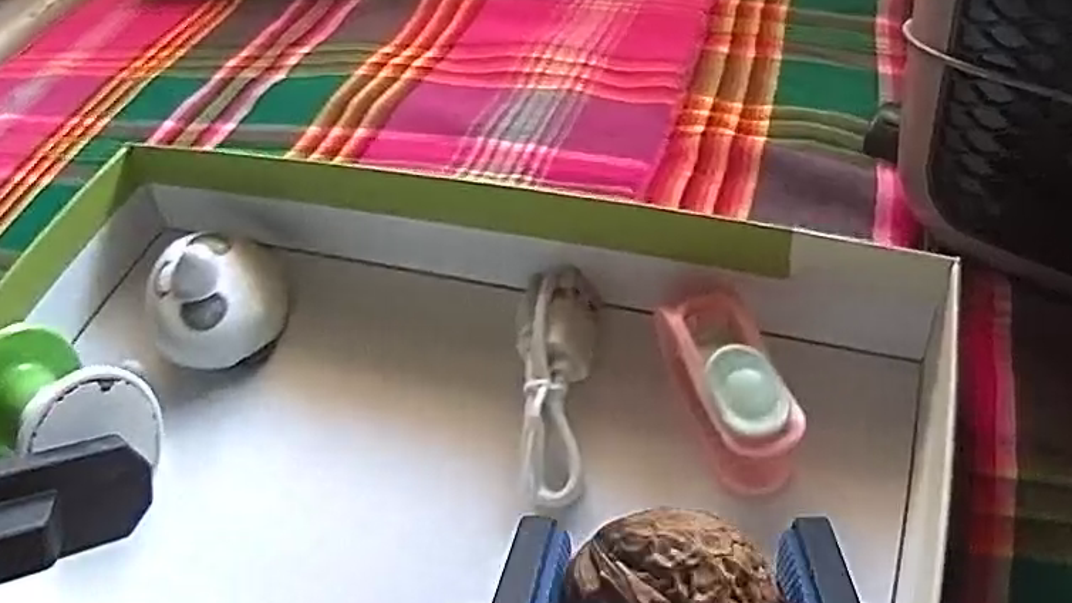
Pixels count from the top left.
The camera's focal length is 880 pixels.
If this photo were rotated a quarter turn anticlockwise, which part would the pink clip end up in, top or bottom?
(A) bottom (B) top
(B) top
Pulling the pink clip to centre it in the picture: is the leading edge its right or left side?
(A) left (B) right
(A) left
